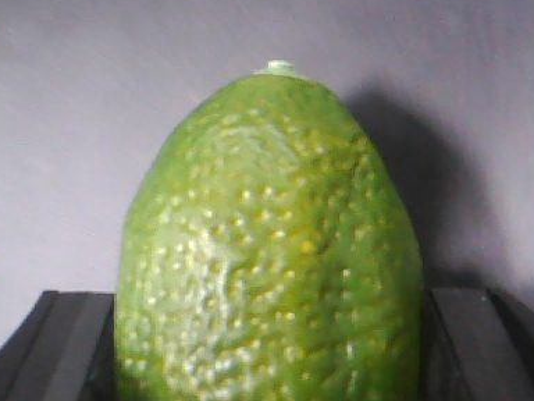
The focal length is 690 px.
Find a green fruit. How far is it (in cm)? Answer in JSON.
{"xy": [267, 308], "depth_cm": 10.5}
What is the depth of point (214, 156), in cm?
11.8
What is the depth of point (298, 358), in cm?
10.4
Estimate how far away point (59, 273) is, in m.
0.182
